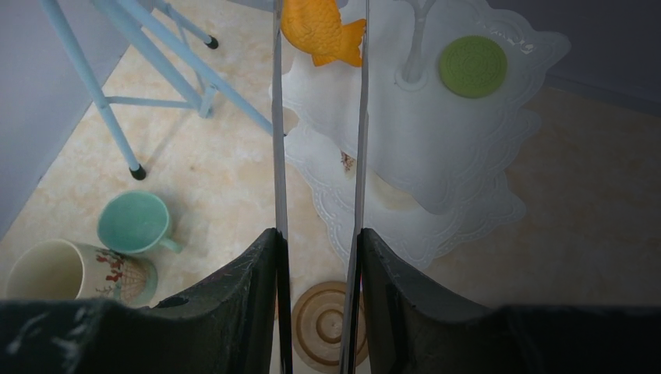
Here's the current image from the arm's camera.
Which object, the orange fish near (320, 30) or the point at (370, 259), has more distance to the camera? The orange fish near (320, 30).
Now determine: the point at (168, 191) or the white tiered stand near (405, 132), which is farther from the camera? The point at (168, 191).
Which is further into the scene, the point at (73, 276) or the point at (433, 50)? The point at (73, 276).
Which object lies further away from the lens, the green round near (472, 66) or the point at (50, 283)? The point at (50, 283).
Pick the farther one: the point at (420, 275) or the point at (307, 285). The point at (307, 285).
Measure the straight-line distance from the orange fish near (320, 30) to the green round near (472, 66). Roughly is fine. 4 inches.
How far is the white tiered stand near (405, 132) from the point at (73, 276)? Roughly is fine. 17 inches.
